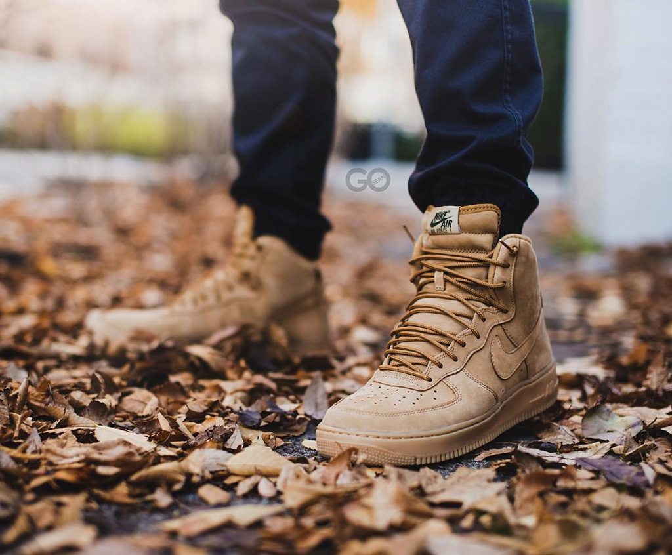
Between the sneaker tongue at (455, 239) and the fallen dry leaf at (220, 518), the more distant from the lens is the sneaker tongue.
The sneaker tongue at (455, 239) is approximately 0.064 m in width.
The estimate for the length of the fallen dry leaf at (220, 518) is 0.085 m.
